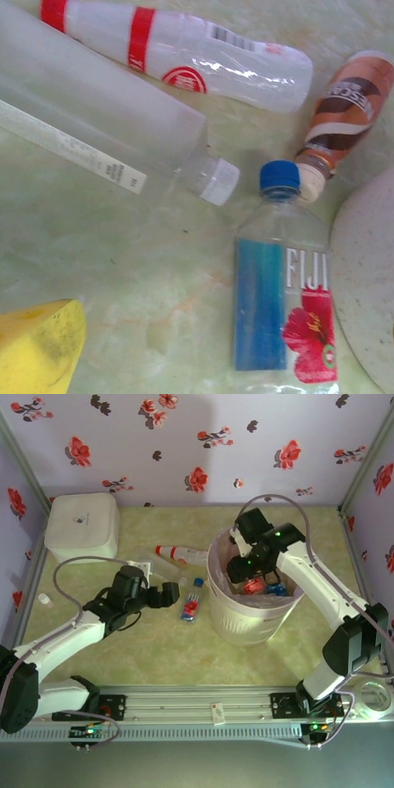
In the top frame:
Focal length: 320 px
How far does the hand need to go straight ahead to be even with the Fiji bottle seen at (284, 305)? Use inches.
Roughly 2.6 inches.
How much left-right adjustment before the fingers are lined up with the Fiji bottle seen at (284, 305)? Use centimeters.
Maybe 2.7 centimeters right.
